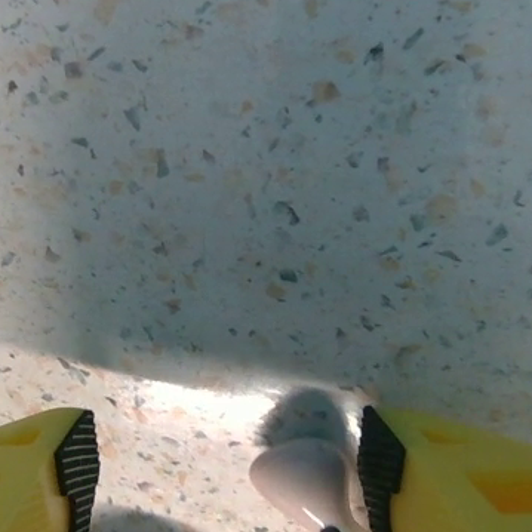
the loose pale pink earbud seen at (x=310, y=482) fingertip range (cm)	1.5
